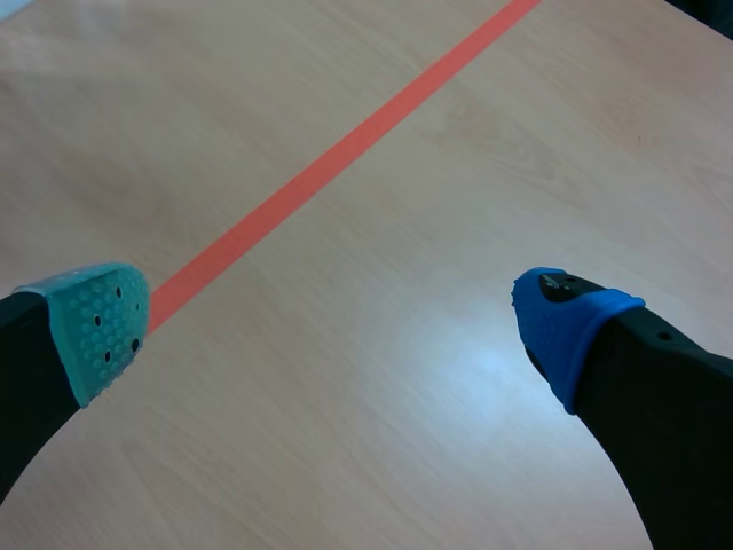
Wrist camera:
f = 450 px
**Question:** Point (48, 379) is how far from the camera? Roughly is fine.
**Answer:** Around 8 centimeters.

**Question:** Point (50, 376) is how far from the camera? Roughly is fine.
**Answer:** Around 8 centimeters.

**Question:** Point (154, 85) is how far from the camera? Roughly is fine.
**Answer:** Around 35 centimeters.

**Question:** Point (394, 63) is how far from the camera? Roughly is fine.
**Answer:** Around 38 centimeters.

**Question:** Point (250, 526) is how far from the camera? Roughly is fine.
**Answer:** Around 24 centimeters.

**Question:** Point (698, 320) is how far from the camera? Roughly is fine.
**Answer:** Around 32 centimeters.

